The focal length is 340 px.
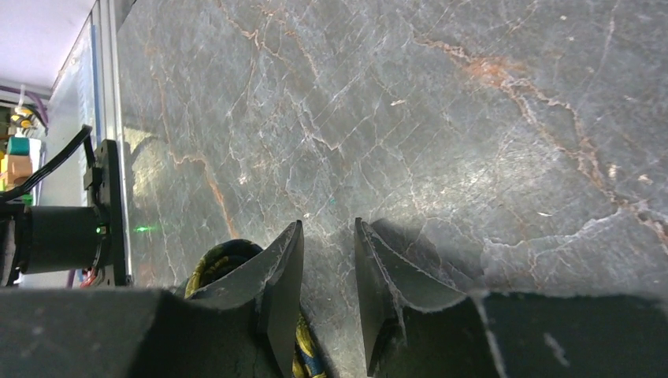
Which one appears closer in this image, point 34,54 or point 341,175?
point 341,175

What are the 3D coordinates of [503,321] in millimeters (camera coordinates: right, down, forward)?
(16, 13, 32)

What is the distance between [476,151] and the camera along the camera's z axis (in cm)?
12.5

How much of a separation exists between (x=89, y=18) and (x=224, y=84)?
14.56 inches

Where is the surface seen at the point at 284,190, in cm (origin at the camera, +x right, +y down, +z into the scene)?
(-2.6, 0.0, 18.9)

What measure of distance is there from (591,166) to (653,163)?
0.045ft

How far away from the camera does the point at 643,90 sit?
3.77 inches

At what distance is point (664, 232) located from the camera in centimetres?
9.2

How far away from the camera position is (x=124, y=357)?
0.030 metres

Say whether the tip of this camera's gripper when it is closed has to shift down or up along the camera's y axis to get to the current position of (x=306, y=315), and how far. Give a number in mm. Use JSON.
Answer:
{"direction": "down", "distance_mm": 47}

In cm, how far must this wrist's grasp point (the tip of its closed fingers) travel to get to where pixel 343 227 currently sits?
1.4

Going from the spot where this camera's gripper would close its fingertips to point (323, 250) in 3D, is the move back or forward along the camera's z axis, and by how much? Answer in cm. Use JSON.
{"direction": "forward", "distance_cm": 1.9}

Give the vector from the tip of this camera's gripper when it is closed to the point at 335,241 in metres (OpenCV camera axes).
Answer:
(0.003, 0.008, 0.014)

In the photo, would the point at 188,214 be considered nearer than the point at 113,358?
No

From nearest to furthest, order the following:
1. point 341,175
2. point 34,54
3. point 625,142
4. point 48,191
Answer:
1. point 625,142
2. point 341,175
3. point 34,54
4. point 48,191

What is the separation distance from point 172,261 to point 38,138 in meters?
0.531

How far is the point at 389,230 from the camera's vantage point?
14.5cm

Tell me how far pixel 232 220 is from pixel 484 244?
0.503ft

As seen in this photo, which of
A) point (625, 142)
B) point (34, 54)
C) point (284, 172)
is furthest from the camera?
point (34, 54)

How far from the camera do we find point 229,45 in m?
0.234

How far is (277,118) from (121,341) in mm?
175

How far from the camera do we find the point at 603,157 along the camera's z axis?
0.101 metres

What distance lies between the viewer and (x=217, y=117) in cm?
23.8

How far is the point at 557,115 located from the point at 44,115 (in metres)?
0.731

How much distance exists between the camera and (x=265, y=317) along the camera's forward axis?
67mm

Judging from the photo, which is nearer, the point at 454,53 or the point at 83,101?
the point at 454,53

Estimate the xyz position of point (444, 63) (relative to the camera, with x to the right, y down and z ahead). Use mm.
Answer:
(44, -50, 134)
